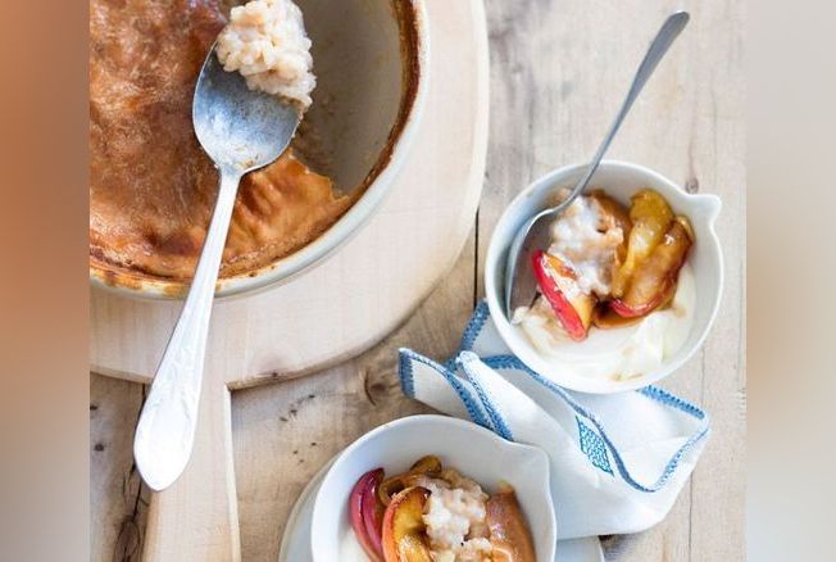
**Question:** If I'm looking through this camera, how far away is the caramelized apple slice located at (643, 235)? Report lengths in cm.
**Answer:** About 73 centimeters from the camera.

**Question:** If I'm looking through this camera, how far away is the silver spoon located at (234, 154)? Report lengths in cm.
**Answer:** About 71 centimeters from the camera.

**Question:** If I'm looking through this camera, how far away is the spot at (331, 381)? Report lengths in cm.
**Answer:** About 76 centimeters from the camera.

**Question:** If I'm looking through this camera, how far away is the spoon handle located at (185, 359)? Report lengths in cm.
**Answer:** About 69 centimeters from the camera.

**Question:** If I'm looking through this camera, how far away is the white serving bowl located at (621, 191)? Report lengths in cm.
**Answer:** About 74 centimeters from the camera.

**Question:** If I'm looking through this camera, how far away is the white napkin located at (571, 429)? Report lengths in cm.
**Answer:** About 75 centimeters from the camera.

